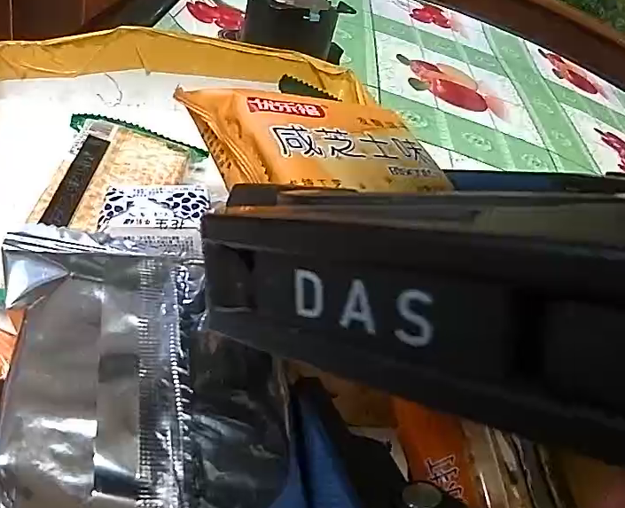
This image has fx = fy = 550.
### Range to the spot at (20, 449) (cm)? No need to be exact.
8 cm.

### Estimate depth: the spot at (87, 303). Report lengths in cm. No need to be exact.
10 cm.

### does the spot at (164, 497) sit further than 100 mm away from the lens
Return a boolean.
False

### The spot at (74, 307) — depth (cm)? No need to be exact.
10 cm.

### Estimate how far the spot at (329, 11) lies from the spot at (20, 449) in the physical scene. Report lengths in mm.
298 mm.

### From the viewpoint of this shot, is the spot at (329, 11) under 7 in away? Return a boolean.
False

